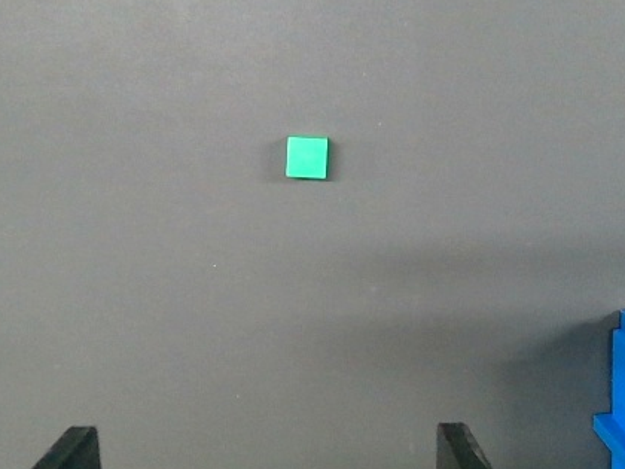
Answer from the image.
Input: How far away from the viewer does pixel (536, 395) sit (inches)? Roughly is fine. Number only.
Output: 23
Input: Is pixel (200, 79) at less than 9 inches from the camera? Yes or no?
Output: No.
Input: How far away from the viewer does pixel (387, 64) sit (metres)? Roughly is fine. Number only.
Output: 0.53
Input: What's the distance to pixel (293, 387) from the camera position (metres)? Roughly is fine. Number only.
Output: 0.60
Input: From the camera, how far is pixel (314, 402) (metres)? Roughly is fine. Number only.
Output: 0.60
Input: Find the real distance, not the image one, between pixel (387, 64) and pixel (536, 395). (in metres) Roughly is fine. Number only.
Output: 0.37
